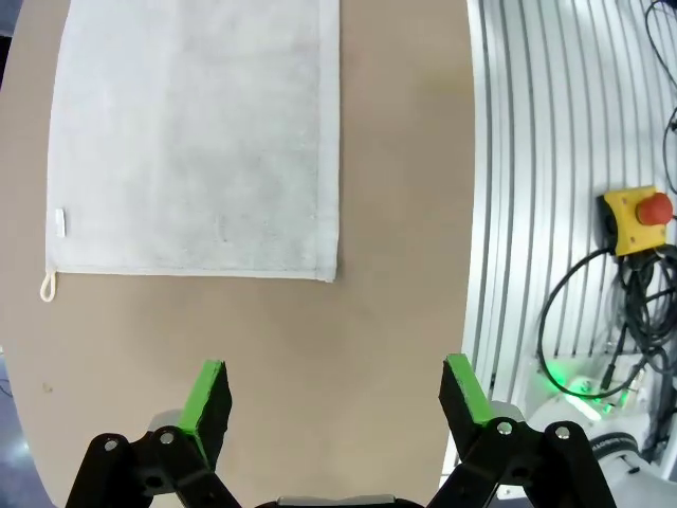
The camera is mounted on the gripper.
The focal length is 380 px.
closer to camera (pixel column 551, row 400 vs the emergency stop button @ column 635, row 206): emergency stop button @ column 635, row 206
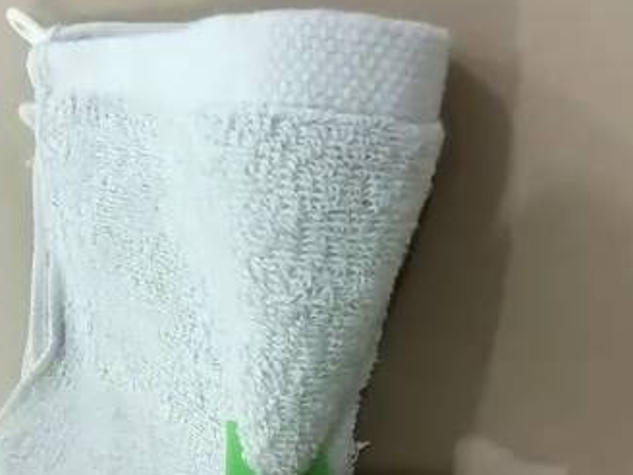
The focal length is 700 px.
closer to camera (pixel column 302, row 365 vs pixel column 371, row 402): pixel column 302, row 365
